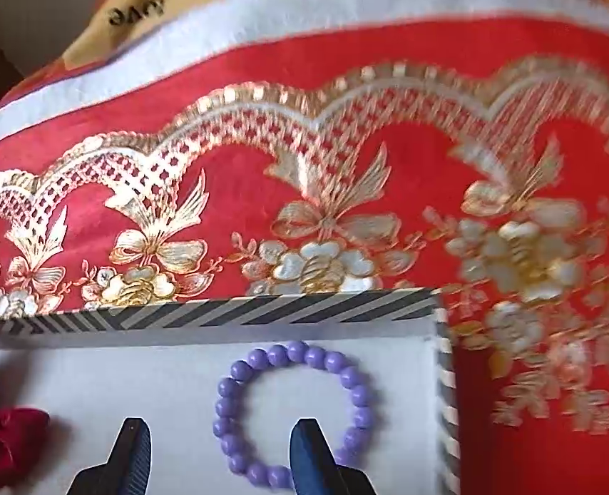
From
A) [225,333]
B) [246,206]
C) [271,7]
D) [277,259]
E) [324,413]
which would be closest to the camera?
[324,413]

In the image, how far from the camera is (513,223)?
8.41 inches

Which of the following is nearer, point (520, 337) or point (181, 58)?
point (520, 337)

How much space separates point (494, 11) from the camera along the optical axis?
0.250 m

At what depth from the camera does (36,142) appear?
31.1 cm

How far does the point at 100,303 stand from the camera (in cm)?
24.1

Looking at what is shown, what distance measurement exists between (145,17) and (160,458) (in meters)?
0.339

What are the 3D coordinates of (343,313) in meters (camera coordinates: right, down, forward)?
(0.016, 0.026, 0.175)

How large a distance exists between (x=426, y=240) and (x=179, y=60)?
0.212 meters

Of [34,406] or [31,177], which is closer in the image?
[34,406]

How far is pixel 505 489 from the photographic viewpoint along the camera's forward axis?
0.140 m

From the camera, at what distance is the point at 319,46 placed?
26.7 cm

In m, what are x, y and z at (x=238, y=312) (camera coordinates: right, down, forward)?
(-0.027, 0.027, 0.181)

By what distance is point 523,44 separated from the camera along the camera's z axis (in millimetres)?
243

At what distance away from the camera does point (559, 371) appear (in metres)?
0.164

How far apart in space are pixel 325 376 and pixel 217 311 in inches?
2.13

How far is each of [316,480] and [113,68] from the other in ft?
1.115

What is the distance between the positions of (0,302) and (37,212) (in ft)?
0.243

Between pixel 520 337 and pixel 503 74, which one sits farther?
pixel 503 74

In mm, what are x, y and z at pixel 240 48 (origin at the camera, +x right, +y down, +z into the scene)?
(-37, -137, 278)

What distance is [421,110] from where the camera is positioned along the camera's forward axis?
24.8 cm

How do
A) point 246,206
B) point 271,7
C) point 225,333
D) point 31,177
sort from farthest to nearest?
point 31,177
point 271,7
point 246,206
point 225,333

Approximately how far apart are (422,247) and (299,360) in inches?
3.34
